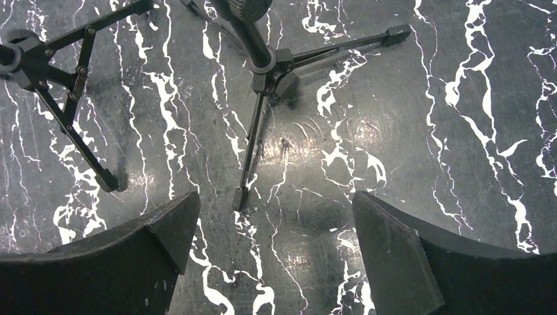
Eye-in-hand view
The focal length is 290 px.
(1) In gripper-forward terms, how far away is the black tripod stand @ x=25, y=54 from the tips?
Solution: 12.7 cm
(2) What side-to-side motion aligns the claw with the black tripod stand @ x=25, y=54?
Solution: 18.9 cm to the left
